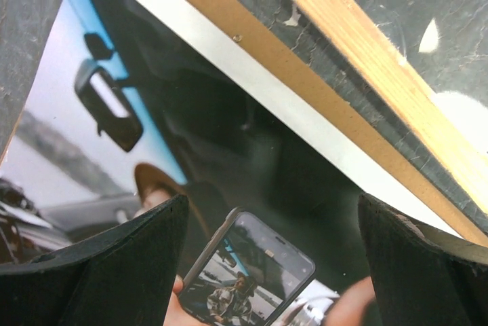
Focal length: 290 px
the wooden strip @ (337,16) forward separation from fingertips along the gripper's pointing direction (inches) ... 2.0
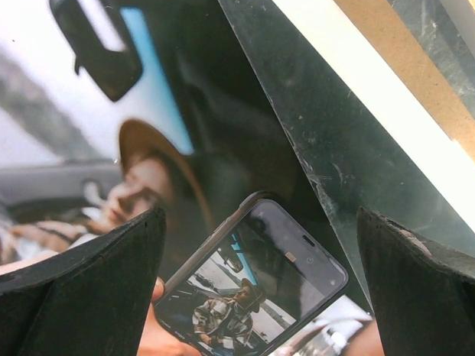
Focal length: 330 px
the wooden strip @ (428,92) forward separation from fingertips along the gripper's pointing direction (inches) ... 1.2
